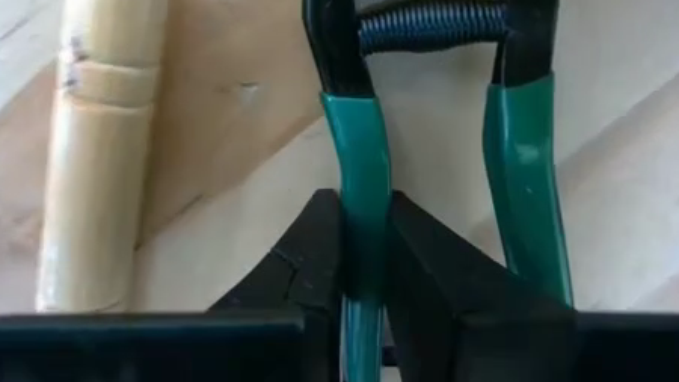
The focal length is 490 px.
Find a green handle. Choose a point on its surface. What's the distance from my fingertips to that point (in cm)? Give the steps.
Where the fingertips would meet: pixel (362, 212), depth: about 11.0 cm
Green handle: pixel (518, 124), depth: about 9.1 cm
Forward = object depth - fingertip depth = 9.1 - 11.0 = -1.9 cm
Right of the fingertips: about 2.8 cm
Down from the fingertips: about -1.9 cm
Total distance = sqrt(forward^2 + right^2 + down^2) = sqrt((-1.9)^2 + 2.8^2 + (-1.9)^2) = 3.9 cm
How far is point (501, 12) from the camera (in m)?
0.088
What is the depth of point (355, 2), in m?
0.089
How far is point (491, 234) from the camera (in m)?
0.106
